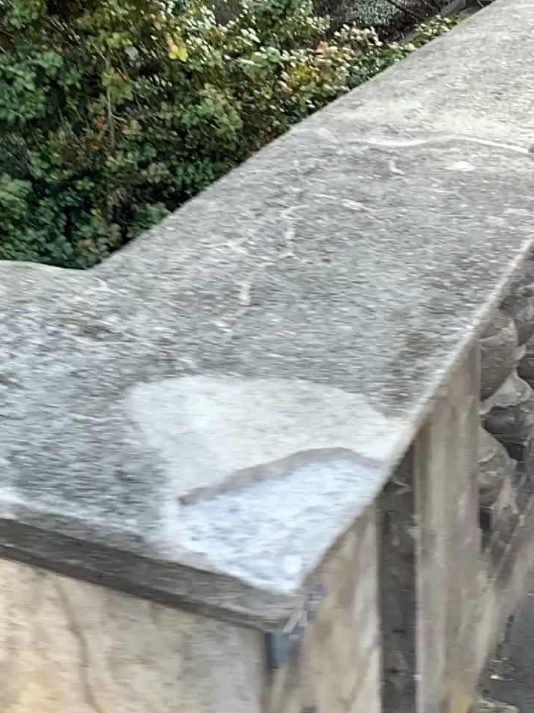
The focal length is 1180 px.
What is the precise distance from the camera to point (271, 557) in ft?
2.81

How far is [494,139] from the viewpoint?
5.24 feet

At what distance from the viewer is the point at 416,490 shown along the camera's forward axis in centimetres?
153

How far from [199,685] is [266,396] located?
0.28m

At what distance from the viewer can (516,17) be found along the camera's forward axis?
234cm

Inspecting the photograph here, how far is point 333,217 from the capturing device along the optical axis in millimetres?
1323

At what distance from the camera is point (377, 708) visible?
155 centimetres

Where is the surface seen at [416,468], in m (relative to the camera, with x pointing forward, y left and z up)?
(1.51, -0.19, -0.14)

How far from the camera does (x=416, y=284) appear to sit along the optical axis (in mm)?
1171

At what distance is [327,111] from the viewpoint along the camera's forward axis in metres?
1.72

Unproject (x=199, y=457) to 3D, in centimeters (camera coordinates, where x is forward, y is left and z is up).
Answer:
(90, 5, -8)

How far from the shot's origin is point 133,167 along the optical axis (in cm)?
280

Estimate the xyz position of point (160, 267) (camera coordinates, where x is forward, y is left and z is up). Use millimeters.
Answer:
(1212, 110, 92)
